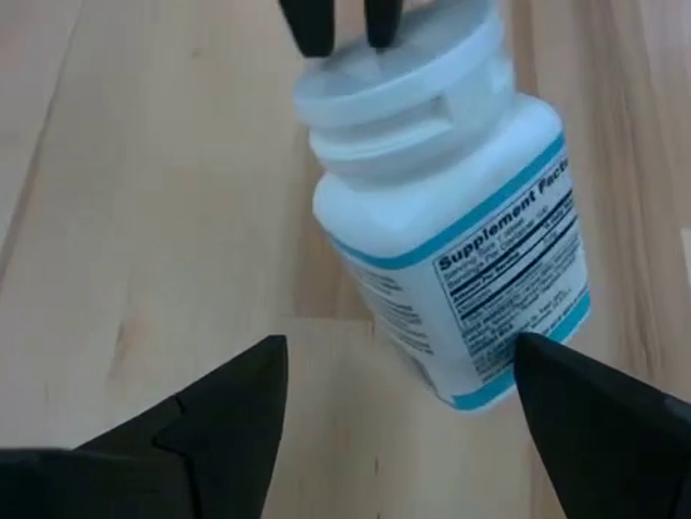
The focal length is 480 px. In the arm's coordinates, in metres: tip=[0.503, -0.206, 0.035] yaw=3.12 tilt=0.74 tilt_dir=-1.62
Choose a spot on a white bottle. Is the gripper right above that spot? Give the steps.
White bottle: at (443, 202)
Going straight down, the gripper lands at: (390, 380)
Offset right in the image ≈ 0.005 m
Offset up in the image ≈ 0.020 m
Image right, in the arm's axes = (cos(yaw), sin(yaw)) = (cos(3.12), sin(3.12)) = (-1.000, 0.022)
Image up, in the arm's axes = (-sin(yaw), cos(yaw)) = (-0.022, -1.000)
Move = offset right × image right + offset up × image up = 0.005 × (-1.000, 0.022) + 0.020 × (-0.022, -1.000) = (-0.005, -0.020) m
New position = tip + move = (0.503, -0.206) + (-0.005, -0.020) = (0.498, -0.226) m
Distance to move = √((-0.005)² + (-0.020)²) = 0.021 m
Lined up (within 0.02 m)? 0.021 ≥ 0.02, so no
